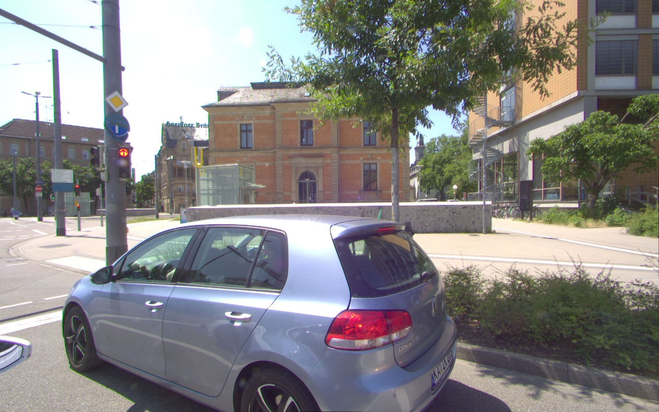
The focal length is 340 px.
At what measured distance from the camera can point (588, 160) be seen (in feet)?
62.2

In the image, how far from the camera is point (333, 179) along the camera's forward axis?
32557mm

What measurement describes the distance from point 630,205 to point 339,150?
22.0 meters

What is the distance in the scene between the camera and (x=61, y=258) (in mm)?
11010

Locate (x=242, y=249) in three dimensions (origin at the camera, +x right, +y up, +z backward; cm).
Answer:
(-110, -45, -426)

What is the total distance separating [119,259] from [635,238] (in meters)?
16.6

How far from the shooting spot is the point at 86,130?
79066mm

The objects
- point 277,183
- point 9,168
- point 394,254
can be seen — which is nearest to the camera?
point 394,254

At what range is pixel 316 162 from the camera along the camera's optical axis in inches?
1280

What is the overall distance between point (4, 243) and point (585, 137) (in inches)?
1172

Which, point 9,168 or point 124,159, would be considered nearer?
point 124,159

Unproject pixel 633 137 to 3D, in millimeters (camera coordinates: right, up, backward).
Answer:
(14820, 3511, -16427)

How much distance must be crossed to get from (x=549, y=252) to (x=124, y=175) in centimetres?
1173

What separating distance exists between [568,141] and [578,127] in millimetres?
918

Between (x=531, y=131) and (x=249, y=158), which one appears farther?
(x=249, y=158)

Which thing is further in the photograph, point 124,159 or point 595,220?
point 595,220

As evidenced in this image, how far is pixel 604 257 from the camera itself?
848cm

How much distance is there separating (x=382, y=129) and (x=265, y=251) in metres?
2.91

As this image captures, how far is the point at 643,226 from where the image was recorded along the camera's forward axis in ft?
43.2

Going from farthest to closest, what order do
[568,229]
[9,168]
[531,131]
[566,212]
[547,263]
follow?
[9,168] > [531,131] > [566,212] > [568,229] > [547,263]

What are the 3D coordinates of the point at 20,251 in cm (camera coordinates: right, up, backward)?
(-1183, -146, -1288)

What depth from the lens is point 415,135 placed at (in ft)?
17.7

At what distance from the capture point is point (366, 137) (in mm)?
4842
